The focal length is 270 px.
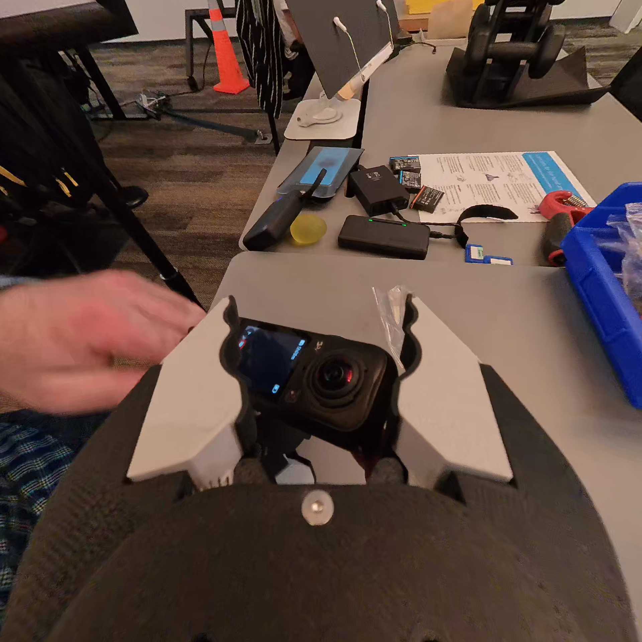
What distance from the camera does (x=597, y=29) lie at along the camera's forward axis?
3.027 metres

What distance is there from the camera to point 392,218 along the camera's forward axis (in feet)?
1.475

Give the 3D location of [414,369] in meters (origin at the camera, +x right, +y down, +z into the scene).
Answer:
(0.030, 0.016, 0.087)

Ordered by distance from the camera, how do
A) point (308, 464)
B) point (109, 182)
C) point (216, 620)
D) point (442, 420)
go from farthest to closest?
point (109, 182), point (308, 464), point (442, 420), point (216, 620)

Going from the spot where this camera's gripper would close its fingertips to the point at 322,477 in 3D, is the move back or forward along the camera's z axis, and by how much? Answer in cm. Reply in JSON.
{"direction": "forward", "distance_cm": 8.4}

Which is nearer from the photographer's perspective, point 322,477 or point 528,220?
point 322,477

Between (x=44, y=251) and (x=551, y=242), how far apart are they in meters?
2.100

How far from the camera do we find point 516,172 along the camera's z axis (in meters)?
0.497

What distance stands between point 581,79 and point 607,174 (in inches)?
17.36

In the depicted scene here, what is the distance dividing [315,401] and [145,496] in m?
0.067

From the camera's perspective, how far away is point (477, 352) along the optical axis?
0.957 ft

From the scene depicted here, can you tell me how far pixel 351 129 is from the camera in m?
0.623

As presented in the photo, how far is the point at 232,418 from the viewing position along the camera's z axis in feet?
0.228

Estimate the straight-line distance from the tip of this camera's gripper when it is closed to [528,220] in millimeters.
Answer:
448

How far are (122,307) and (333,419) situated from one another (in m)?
0.152

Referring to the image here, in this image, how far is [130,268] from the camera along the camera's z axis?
4.591 feet

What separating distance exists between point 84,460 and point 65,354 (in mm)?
133

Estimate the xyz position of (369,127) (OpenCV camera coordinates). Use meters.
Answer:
(0.113, -0.453, 0.632)

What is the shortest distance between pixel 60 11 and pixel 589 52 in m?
4.479

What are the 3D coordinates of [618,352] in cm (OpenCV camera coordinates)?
(27.7, 2.9, 25.1)

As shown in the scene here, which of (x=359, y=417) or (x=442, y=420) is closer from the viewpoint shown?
(x=442, y=420)

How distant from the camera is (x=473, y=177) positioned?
498 mm

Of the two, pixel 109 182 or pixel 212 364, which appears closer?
pixel 212 364

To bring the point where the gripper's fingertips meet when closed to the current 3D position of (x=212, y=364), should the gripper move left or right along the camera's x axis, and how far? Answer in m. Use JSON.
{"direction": "left", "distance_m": 0.035}

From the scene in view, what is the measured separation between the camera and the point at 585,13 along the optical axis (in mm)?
3078

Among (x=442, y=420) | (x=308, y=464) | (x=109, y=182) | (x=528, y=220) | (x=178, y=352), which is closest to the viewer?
(x=442, y=420)

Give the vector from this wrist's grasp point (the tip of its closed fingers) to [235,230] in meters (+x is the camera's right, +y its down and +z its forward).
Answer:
(-0.487, -0.500, 1.374)
